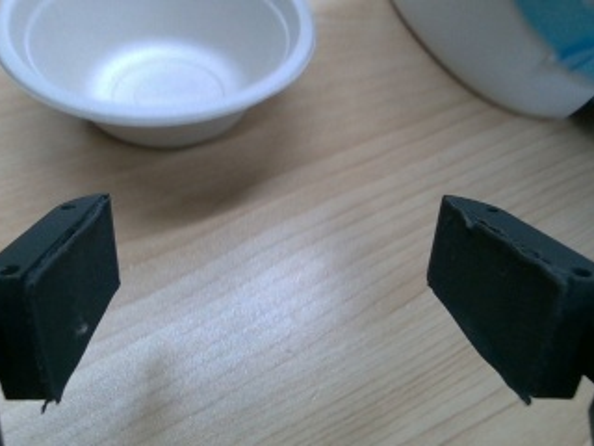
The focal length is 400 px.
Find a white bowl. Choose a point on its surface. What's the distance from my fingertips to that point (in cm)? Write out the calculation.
Where the fingertips would meet: at (284, 230), depth ≈ 11.2 cm
White bowl: at (154, 67), depth ≈ 21.9 cm
Forward = object depth − fingertip depth = 21.9 − 11.2 = 10.7 cm
Right of the fingertips ≈ -6.1 cm
Down from the fingertips ≈ -8.7 cm
Straight-line distance = √(forward² + right² + down²) = √(10.7² + (-6.1)² + (-8.7)²) = 15.1 cm
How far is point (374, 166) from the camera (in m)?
0.19
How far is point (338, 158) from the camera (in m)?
0.20
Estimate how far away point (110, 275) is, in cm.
9.7
